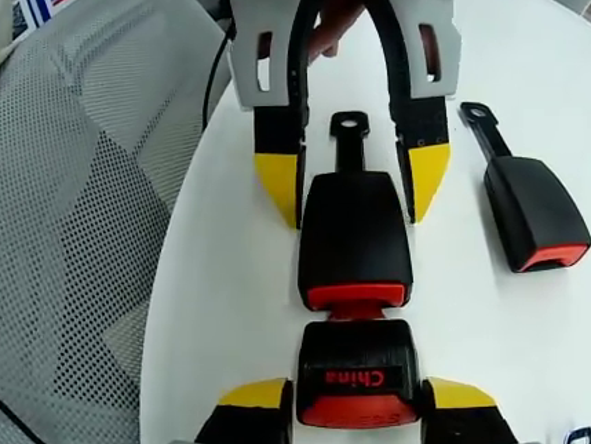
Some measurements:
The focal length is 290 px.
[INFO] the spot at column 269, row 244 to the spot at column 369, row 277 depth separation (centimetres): 5.7
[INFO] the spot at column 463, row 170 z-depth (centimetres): 18.1
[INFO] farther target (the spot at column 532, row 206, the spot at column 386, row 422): spot at column 532, row 206
